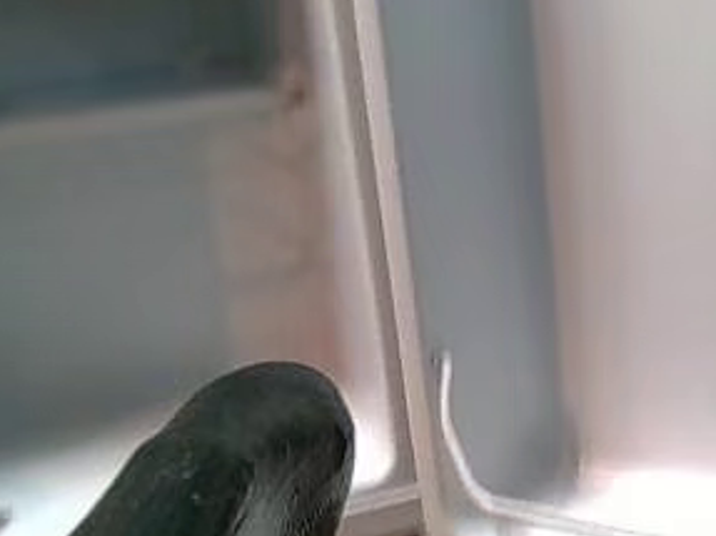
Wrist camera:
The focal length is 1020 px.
Looking at this photo, what's the depth of the spot at (672,108)? A rough figure will do.
=> 31 cm
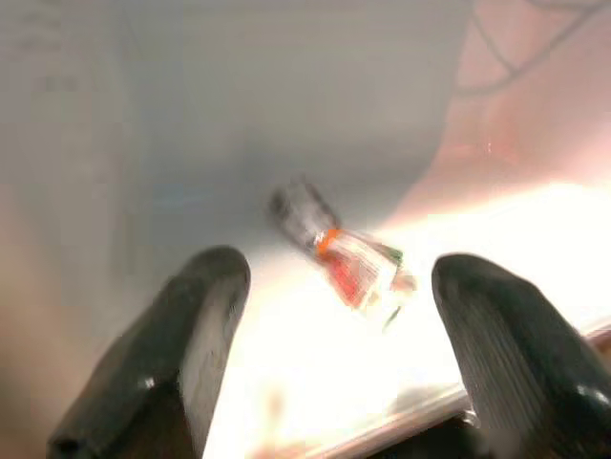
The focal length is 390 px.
Looking at this photo, what's the depth of the spot at (346,378)? A rough figure will do.
=> 18 cm
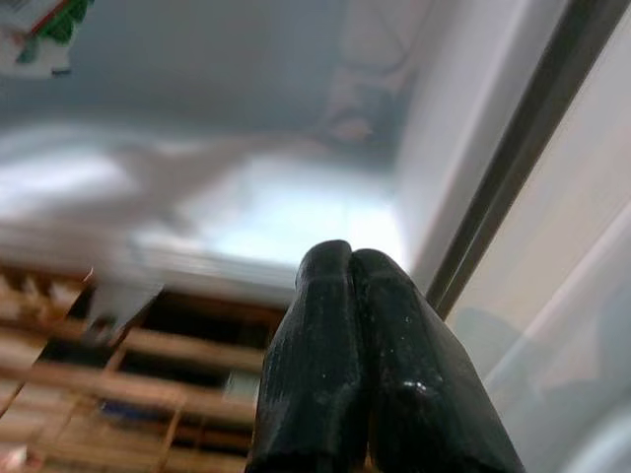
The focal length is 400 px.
Looking at this photo, what's the depth of the spot at (303,329)? A rough figure will do.
=> 6 cm
